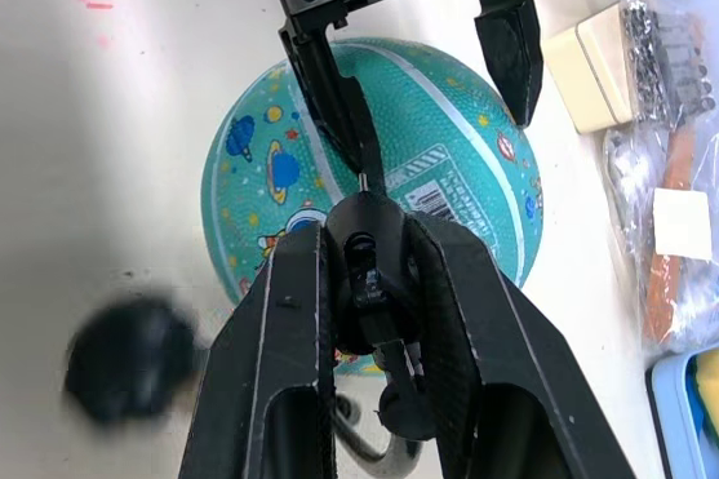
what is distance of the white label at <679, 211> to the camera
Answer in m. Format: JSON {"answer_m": 0.480}
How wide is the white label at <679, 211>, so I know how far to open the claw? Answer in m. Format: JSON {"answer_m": 0.048}
